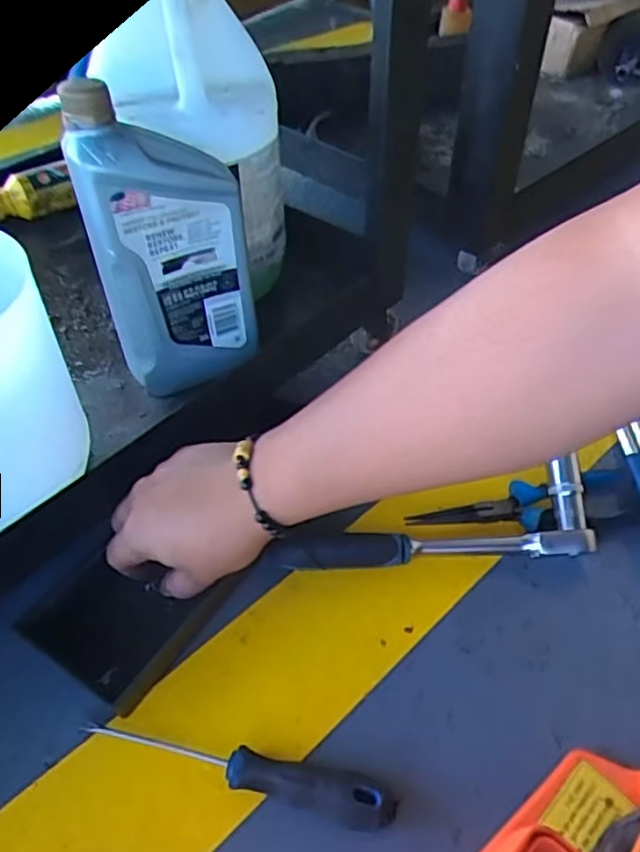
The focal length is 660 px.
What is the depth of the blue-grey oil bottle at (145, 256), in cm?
48.8
